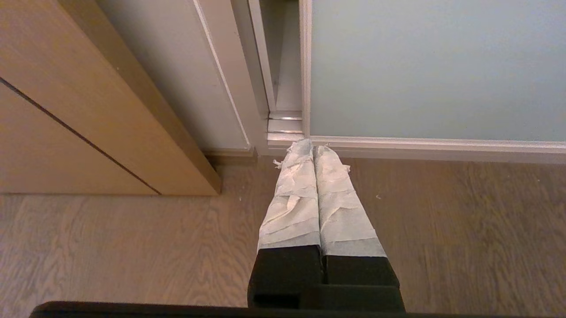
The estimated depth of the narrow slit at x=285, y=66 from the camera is 33.1 inches.
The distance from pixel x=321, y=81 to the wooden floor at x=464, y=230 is 19.9 inches.
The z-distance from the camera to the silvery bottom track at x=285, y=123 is 30.4 inches.
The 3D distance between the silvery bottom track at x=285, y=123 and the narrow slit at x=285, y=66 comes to 7.5 inches.
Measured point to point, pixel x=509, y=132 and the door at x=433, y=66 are 13.3 inches apart.
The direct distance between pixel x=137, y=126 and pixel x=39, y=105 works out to 5.2 inches.
